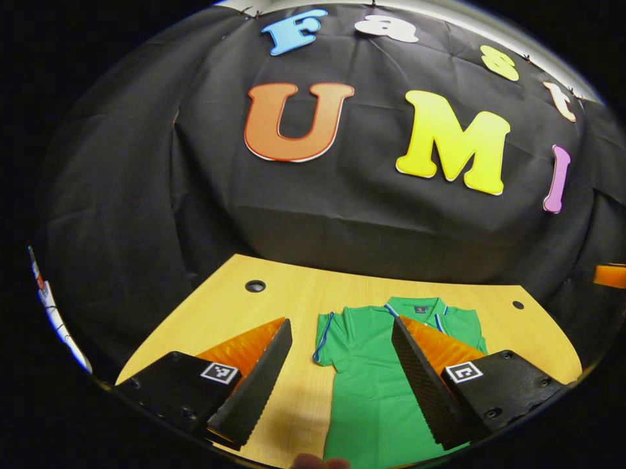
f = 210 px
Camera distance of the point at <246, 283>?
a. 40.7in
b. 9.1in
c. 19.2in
c. 19.2in
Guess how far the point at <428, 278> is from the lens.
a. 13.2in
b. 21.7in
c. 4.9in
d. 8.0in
b. 21.7in
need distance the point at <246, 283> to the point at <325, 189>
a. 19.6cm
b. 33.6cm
b. 33.6cm
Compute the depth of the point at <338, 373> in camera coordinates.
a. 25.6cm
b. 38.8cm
a. 25.6cm
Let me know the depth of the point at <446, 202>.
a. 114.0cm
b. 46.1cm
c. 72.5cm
b. 46.1cm
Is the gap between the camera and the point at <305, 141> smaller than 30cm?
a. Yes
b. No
b. No
